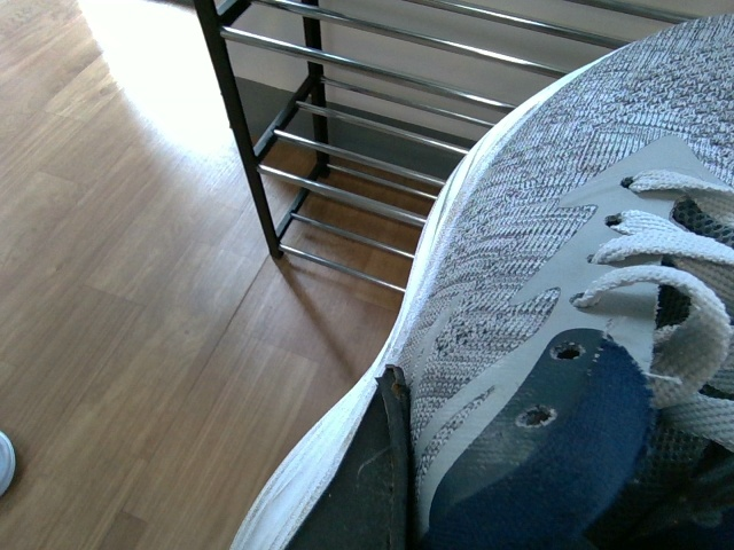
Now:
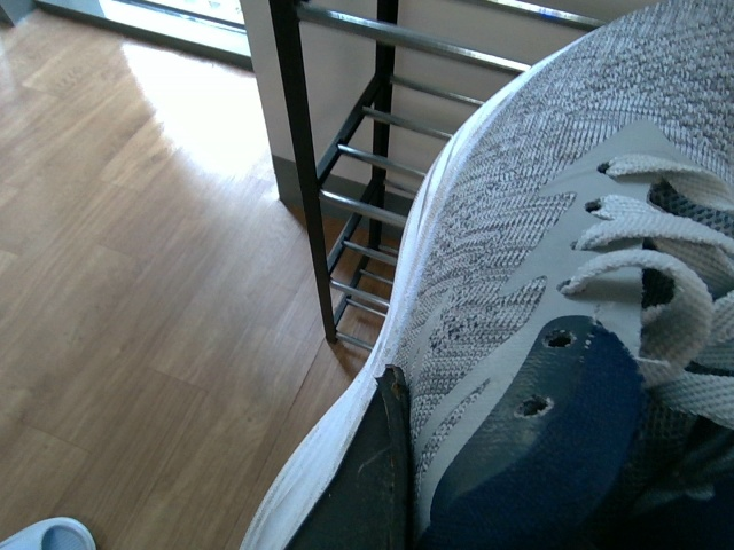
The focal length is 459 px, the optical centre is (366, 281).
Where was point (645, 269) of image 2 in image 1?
moved
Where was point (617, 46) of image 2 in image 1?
moved
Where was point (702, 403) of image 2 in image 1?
on the gripper
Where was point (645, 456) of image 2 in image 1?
on the gripper
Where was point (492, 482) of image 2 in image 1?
on the gripper
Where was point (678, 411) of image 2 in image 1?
on the gripper
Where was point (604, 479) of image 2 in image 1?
on the gripper
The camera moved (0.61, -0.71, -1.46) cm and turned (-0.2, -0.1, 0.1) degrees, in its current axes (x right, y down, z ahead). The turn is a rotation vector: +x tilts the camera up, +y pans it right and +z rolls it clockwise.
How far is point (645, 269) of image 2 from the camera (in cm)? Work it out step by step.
In image 1: it moved, so can't triangulate
Depth by eye ≈ 7.5 cm
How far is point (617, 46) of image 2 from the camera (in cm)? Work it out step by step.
In image 1: it moved, so can't triangulate
Depth by eye ≈ 12.5 cm
